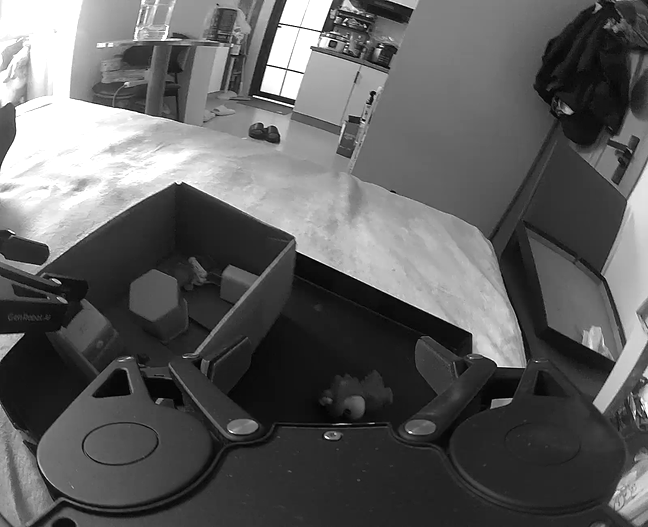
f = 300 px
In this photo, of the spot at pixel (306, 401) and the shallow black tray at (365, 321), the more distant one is the shallow black tray at (365, 321).
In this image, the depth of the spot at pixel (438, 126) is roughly 137 centimetres.
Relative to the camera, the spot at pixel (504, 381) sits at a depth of 8 centimetres.
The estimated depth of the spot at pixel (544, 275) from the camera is 56 centimetres.
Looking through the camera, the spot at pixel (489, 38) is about 101 centimetres away.
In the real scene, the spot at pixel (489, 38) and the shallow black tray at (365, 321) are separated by 155 centimetres, point to point.
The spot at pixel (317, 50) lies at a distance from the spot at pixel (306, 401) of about 277 centimetres.
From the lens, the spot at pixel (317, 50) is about 215 centimetres away.
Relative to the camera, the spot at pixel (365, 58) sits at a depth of 230 centimetres.
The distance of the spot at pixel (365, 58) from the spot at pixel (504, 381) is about 298 centimetres.
